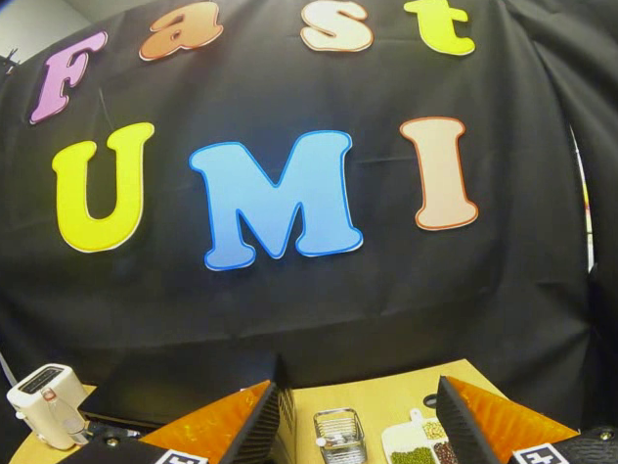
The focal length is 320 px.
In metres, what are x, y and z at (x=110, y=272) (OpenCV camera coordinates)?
(-0.474, 0.096, 0.629)

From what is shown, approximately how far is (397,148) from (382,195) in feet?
0.420

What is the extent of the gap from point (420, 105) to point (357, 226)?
366mm

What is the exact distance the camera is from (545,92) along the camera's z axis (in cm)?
60.1

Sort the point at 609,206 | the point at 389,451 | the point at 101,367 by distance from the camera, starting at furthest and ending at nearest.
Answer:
the point at 101,367 > the point at 609,206 > the point at 389,451

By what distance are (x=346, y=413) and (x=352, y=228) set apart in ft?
1.383

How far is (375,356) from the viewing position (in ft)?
2.210

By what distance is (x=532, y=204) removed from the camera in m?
0.635

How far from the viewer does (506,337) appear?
0.648 meters

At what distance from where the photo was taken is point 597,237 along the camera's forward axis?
540mm

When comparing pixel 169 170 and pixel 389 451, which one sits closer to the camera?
pixel 389 451

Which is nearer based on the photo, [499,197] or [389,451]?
[389,451]

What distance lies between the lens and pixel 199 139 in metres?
0.634

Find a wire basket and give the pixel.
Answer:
[340,440]

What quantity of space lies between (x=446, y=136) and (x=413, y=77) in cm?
18.9

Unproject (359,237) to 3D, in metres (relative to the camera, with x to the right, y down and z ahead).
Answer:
(0.108, 0.013, 0.668)

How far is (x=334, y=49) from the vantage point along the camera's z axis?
64.0cm

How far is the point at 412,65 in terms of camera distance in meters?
0.647
